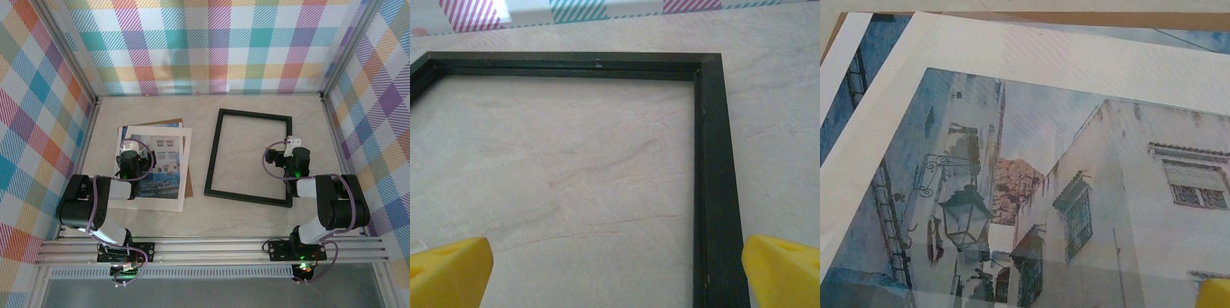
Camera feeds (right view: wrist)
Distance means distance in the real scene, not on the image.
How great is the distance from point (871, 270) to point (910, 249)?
16 millimetres

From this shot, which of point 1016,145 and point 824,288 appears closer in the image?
point 824,288

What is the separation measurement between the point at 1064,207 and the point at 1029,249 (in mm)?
25

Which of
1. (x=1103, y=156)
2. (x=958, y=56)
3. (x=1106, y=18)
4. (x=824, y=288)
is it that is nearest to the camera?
(x=824, y=288)

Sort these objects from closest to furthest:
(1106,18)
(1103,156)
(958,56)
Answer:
(1103,156) → (958,56) → (1106,18)

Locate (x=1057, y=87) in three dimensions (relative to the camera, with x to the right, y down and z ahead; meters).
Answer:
(0.017, -0.037, 0.210)

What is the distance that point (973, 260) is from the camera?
0.487 feet

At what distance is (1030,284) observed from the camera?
14.4 centimetres

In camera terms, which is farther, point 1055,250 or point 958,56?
point 958,56

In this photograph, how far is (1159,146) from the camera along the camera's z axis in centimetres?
18.9

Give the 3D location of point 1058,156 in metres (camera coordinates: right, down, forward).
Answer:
(0.016, 0.001, 0.182)

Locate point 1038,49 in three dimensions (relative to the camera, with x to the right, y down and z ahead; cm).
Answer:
(0.8, -6.3, 23.0)

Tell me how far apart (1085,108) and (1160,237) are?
7.6cm

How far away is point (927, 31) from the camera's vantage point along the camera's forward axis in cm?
23.6

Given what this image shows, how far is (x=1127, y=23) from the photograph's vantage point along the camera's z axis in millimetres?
249

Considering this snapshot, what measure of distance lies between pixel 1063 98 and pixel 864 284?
13.2 centimetres

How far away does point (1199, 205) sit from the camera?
0.17 m

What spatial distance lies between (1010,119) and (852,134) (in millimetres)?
79

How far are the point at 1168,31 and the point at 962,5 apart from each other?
135mm

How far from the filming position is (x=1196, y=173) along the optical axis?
0.591ft

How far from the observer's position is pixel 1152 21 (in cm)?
25.2

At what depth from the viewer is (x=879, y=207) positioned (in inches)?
6.30

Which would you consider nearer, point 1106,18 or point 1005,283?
point 1005,283
